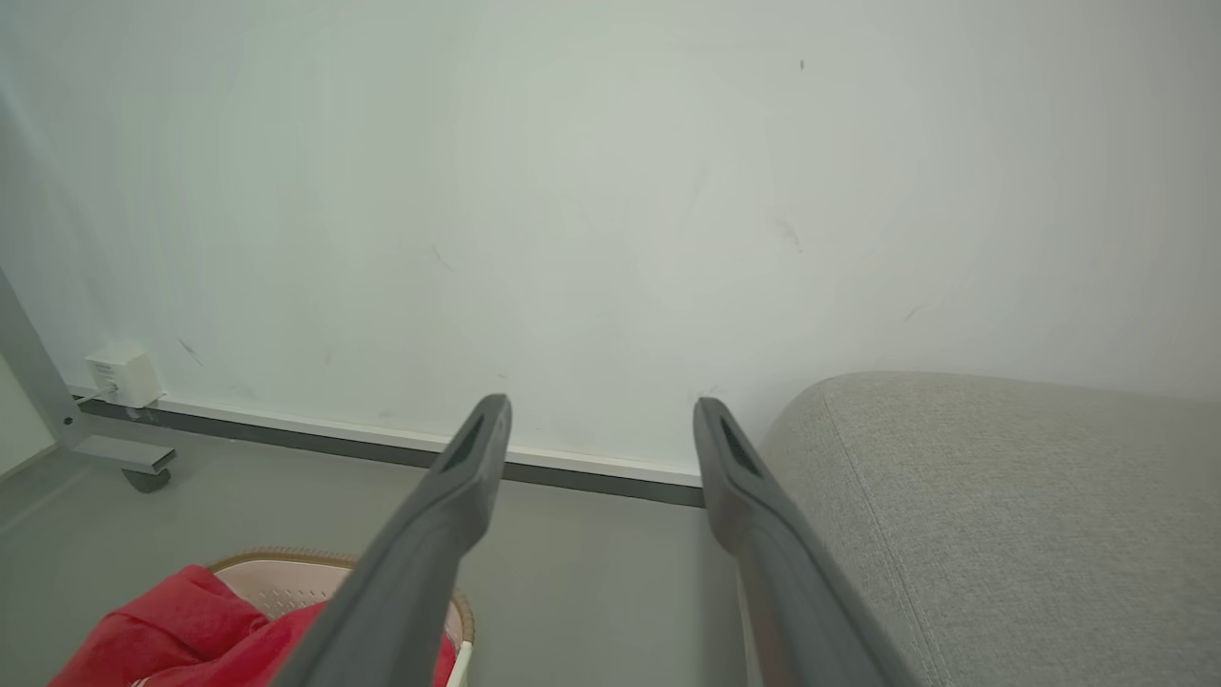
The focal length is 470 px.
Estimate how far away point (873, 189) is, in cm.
48.4
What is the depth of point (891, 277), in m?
0.524
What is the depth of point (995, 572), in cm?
24.1
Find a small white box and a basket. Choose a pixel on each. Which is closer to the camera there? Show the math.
Small white box: at (120, 365), depth ≈ 73.3 cm
Basket: at (286, 578), depth ≈ 46.7 cm
Comparison: 46.7 < 73.3
Answer: basket
